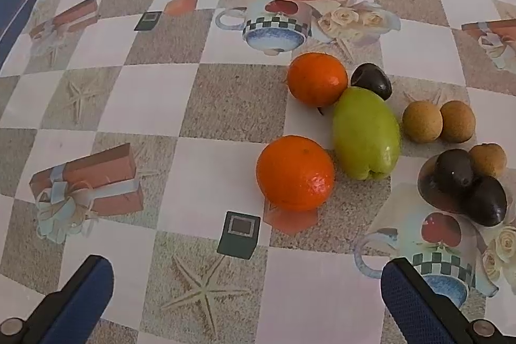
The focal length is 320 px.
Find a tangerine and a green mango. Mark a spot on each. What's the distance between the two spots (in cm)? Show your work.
Tangerine: at (295, 173), depth ≈ 15.5 cm
Green mango: at (365, 128), depth ≈ 15.5 cm
Difference across the image ≈ 4.3 cm
Depth difference = 15.5 - 15.5 = 0.0 cm
Total distance = sqrt(difference across the image^2 + depth difference^2) = sqrt(4.3^2 + 0.0^2) = 4.3 cm
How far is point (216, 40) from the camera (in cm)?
23.9
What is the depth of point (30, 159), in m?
0.22
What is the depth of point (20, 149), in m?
0.23
